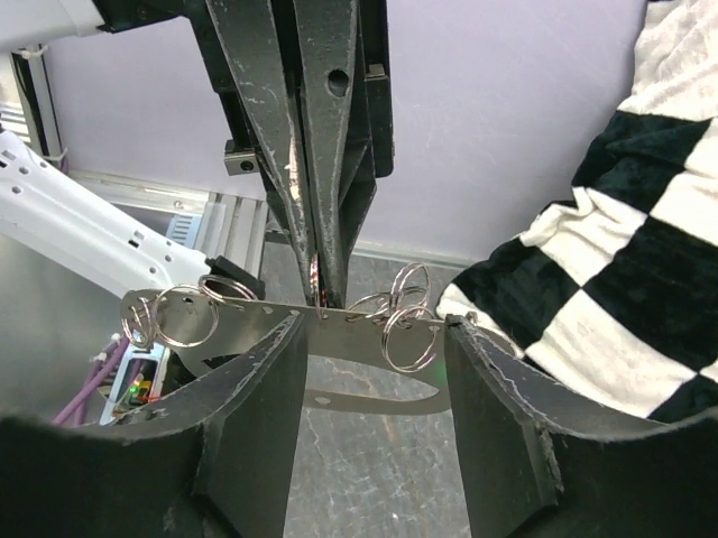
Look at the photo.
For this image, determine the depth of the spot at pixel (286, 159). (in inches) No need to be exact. 7
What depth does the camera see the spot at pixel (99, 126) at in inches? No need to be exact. 26
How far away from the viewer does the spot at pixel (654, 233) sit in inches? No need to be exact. 21
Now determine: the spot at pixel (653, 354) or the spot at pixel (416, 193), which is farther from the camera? spot at pixel (416, 193)
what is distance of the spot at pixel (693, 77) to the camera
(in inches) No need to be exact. 21
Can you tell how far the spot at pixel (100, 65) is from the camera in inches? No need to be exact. 24
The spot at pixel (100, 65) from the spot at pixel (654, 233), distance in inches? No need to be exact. 27
